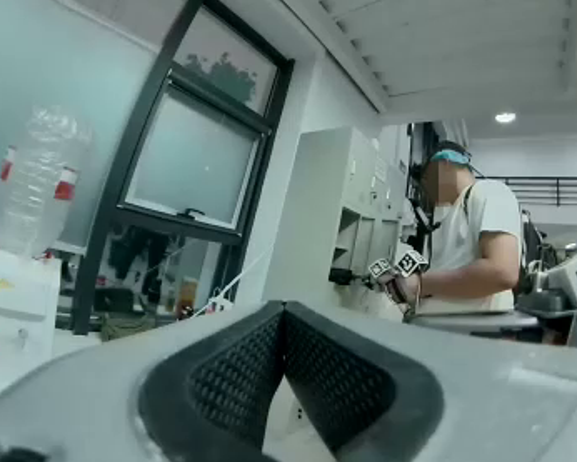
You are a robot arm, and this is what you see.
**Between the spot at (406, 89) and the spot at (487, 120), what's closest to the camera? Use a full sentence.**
In the comparison between the spot at (406, 89) and the spot at (487, 120), the closer to the camera is the spot at (406, 89).

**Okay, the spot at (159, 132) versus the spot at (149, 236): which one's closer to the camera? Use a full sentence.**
In the comparison between the spot at (159, 132) and the spot at (149, 236), the closer to the camera is the spot at (159, 132).

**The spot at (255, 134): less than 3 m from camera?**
yes

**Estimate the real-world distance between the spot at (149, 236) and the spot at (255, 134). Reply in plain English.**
Straight-line distance, the spot at (149, 236) to the spot at (255, 134): 1.03 m.

